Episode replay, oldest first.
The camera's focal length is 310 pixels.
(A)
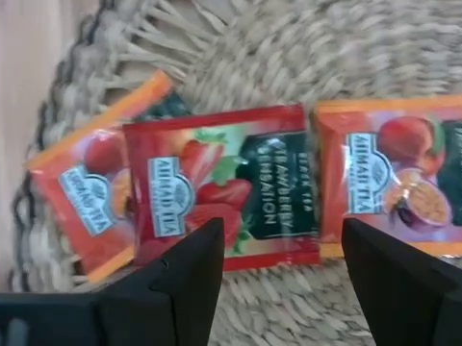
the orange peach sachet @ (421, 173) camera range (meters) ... 0.12
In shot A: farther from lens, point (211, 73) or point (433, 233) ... point (211, 73)
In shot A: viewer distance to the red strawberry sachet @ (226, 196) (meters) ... 0.12
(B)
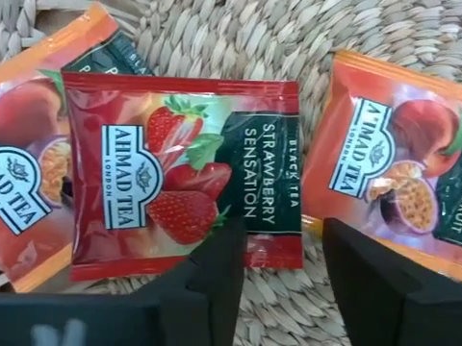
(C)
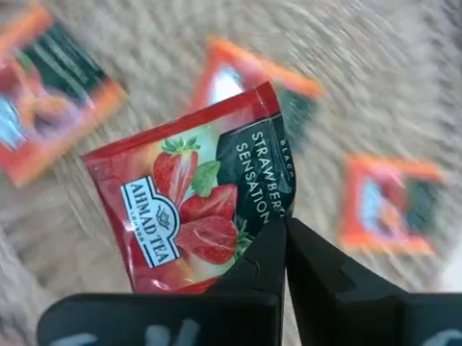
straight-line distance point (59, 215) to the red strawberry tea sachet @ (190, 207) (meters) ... 0.11
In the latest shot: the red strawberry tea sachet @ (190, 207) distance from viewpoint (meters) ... 0.11
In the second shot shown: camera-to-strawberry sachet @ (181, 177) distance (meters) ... 0.10
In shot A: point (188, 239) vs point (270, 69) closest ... point (188, 239)
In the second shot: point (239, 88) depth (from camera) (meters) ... 0.10
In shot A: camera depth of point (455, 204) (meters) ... 0.11
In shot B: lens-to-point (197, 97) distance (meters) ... 0.10
